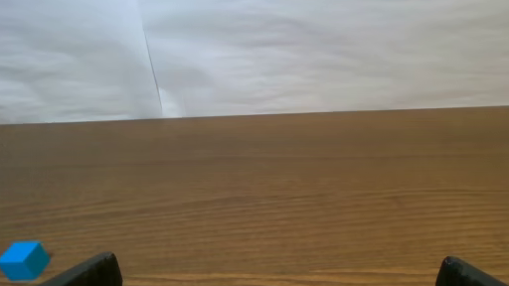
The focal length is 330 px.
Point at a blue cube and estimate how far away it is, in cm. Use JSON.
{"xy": [24, 259], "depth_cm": 30.7}
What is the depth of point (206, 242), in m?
0.350
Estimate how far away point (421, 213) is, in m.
0.372
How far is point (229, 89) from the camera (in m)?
0.611
